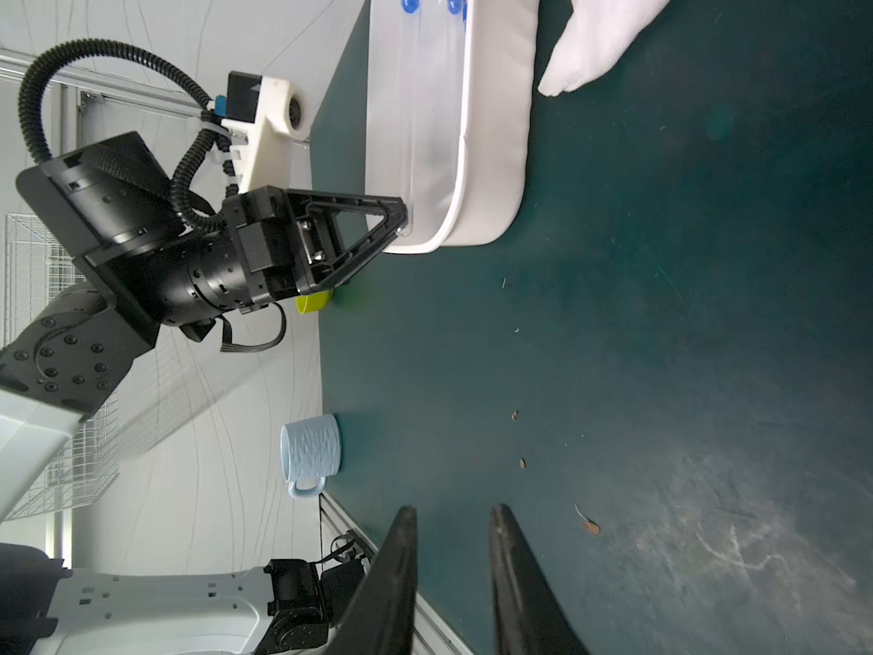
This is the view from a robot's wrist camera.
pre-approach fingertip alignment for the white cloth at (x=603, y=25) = Right: 3 inches and up: 5 inches
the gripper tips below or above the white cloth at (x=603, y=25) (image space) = Below
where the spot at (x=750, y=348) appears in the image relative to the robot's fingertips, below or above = Above
